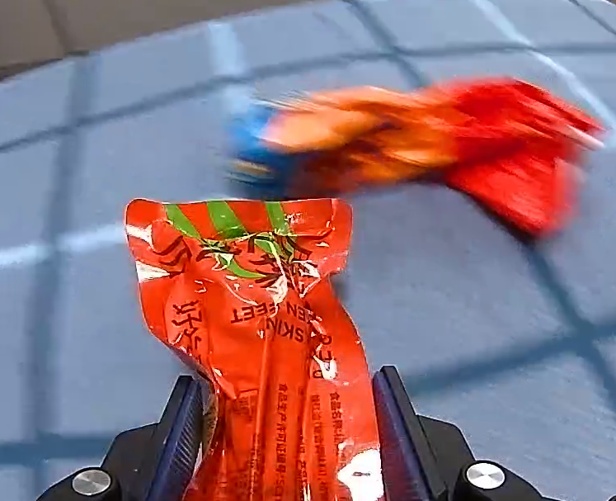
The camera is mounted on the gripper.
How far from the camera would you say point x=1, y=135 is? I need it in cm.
approximately 30.2 cm
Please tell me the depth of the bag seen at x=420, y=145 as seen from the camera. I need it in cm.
approximately 21.9 cm
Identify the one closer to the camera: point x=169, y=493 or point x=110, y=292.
point x=169, y=493
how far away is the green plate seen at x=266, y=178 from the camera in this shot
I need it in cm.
no green plate visible
